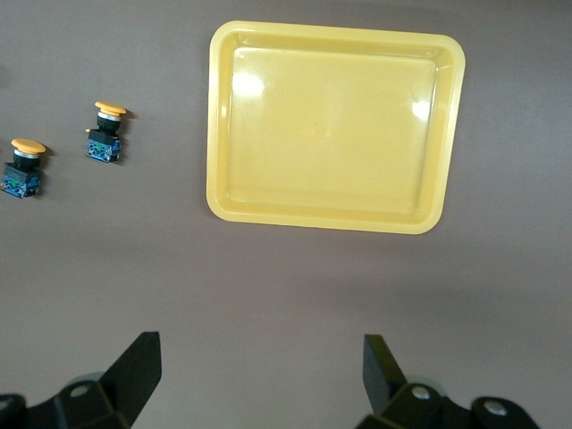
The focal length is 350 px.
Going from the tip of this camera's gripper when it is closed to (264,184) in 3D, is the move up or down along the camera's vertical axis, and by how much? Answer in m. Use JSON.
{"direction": "up", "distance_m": 0.106}

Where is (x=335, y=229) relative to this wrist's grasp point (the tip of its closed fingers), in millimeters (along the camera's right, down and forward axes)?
(81, -40, 351)

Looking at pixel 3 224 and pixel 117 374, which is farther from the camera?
pixel 3 224

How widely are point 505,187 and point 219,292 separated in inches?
18.11

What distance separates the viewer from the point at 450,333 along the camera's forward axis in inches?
21.68

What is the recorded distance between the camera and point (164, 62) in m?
0.481

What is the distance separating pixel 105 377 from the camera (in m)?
0.115

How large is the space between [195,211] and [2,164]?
0.986 ft

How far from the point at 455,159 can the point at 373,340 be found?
1.423 ft

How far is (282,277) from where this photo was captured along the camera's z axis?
0.539m

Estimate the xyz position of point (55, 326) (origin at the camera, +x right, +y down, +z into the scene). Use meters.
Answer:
(-0.385, 0.184, 0.567)

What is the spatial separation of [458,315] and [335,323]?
0.637ft

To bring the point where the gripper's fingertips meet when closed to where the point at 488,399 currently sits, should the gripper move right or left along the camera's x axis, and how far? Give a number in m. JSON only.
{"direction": "right", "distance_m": 0.070}

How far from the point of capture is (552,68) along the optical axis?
1.540 ft

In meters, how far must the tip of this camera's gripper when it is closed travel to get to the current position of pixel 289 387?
0.473

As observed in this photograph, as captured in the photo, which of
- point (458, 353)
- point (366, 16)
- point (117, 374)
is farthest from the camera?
point (458, 353)

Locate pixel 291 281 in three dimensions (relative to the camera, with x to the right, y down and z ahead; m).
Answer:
(0.005, 0.102, 0.540)

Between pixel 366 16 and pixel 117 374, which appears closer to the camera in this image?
pixel 117 374

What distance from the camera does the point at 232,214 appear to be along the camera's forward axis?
0.496m

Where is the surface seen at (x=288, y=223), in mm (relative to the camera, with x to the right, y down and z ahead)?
(0, 12, 500)

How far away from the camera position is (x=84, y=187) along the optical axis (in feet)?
1.709

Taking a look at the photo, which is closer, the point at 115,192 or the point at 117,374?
the point at 117,374

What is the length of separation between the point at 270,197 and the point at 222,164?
0.278 ft

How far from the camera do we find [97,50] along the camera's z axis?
1.575 feet

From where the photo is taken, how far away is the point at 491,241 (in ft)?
1.705

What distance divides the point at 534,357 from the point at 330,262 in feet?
1.215

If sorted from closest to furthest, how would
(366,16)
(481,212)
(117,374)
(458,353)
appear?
(117,374) < (366,16) < (481,212) < (458,353)
